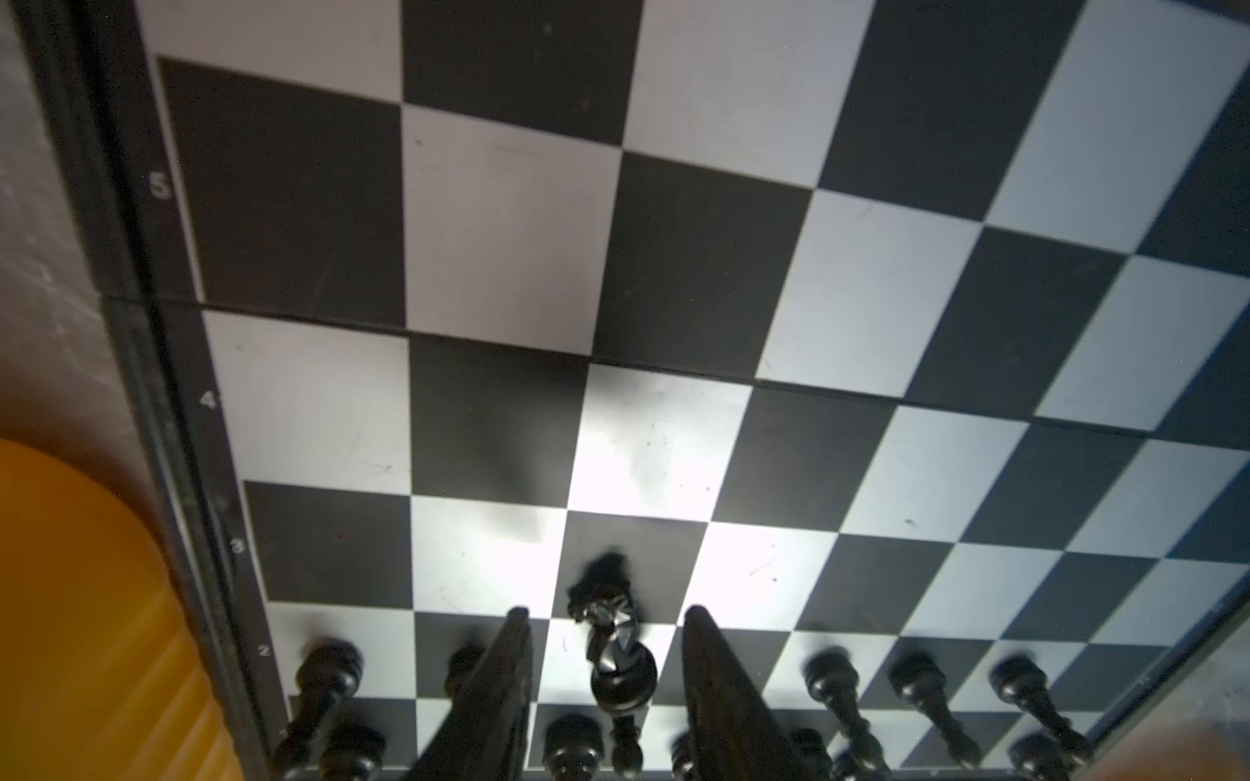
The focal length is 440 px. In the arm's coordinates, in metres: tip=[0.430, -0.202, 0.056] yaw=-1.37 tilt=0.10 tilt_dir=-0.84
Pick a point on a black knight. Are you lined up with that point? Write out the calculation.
Black knight: pixel (612, 649)
Going straight down, the gripper lands at: (598, 562)
Error right in the image ≈ 0.002 m
Error up in the image ≈ -0.020 m
Image right, in the arm's axes = (cos(yaw), sin(yaw)) = (cos(-1.37), sin(-1.37)) = (0.199, -0.980)
Image up, in the arm's axes = (-sin(yaw), cos(yaw)) = (0.980, 0.199)
Move = error right · image right + error up · image up = 0.002 · (0.199, -0.980) + (-0.020) · (0.980, 0.199) = (-0.019, -0.006) m
Target = tip + move = (0.430, -0.202) + (-0.019, -0.006) = (0.411, -0.208) m
Length of the move = √((-0.019)² + (-0.006)²) = 0.01992 m
Lined up (within 0.02 m)? 0.01992 < 0.02, so yes
